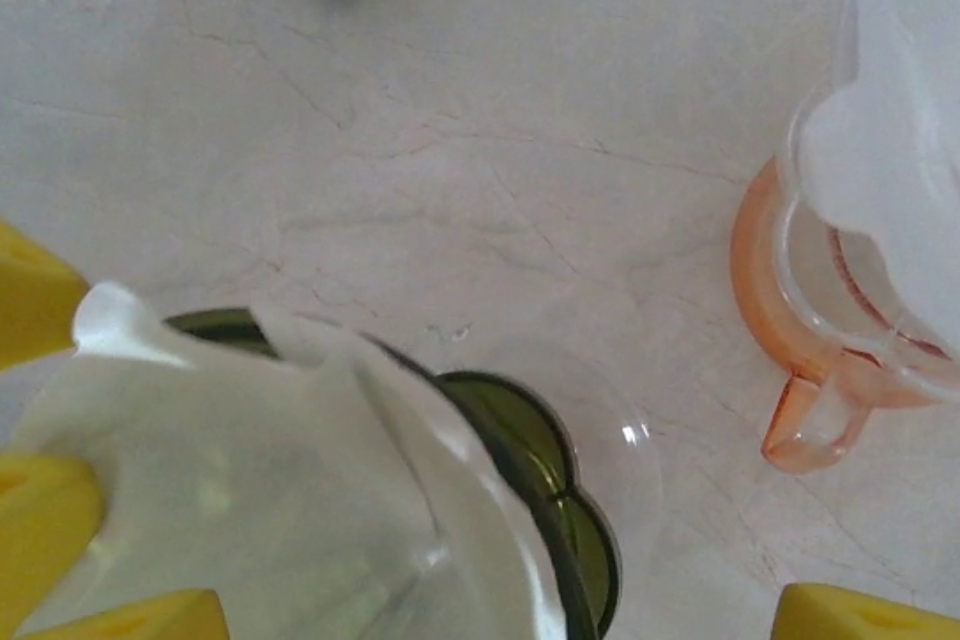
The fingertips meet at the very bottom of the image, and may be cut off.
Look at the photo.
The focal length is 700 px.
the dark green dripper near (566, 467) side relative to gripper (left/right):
right
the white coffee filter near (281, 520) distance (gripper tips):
5.0 cm
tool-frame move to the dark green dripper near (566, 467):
right by 1.7 cm, down by 2.1 cm, forward by 6.7 cm
